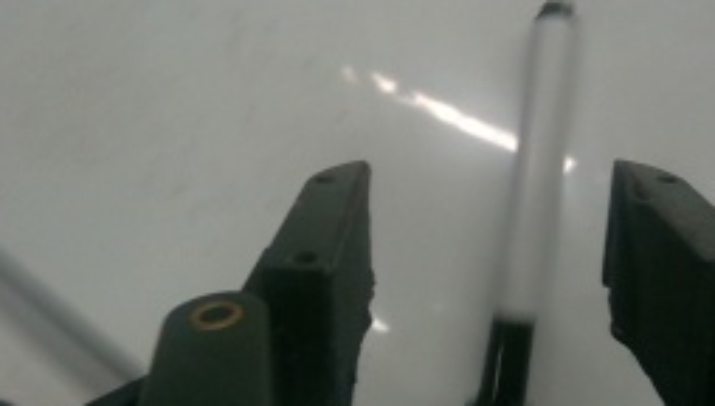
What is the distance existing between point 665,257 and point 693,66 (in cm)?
7.5

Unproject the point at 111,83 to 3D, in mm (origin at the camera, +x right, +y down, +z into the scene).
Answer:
(-79, -39, 210)

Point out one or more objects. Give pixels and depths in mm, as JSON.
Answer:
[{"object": "marker", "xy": [530, 235], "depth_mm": 144}]

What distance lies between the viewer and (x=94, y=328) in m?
0.20

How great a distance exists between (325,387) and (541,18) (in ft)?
0.37

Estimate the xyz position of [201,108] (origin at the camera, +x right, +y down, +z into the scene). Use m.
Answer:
(-0.047, -0.029, 0.192)

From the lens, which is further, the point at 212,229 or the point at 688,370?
the point at 212,229

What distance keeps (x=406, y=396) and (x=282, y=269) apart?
8.9 cm

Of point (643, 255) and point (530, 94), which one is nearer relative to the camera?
point (643, 255)

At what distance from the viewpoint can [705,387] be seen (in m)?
0.07

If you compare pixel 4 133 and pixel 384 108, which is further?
pixel 4 133

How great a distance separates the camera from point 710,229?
75 millimetres

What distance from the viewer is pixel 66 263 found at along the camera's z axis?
0.677 ft

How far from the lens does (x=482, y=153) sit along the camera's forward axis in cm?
15.2

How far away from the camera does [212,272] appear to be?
0.597ft

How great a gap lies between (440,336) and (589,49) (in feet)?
0.26

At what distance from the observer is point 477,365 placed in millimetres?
146

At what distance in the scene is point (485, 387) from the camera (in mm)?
143
